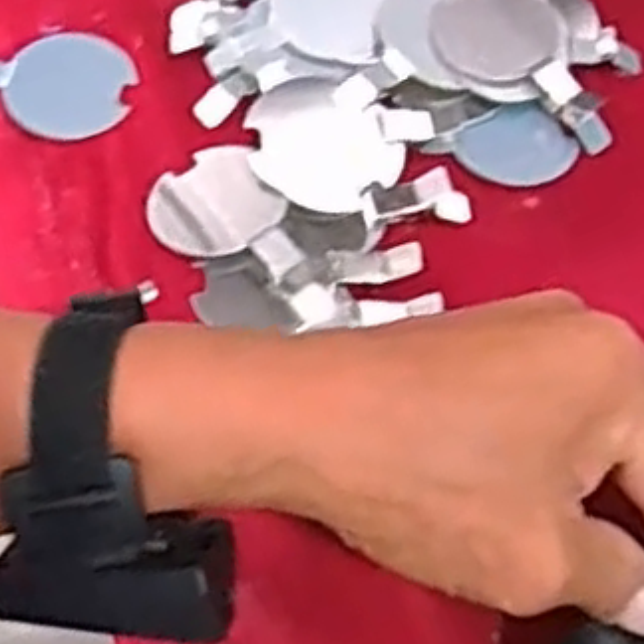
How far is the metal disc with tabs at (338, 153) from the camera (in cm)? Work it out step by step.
Endpoints: (246, 123), (431, 125)
True span: about 7.4 cm
Span in pixels = sqrt((431 - 246)^2 + (125 - 123)^2) = 185 px
Focal length: about 1250 px
Distance = focal length * true span / span in pixels = 1250 * 7.4 / 185 = 50.0 cm
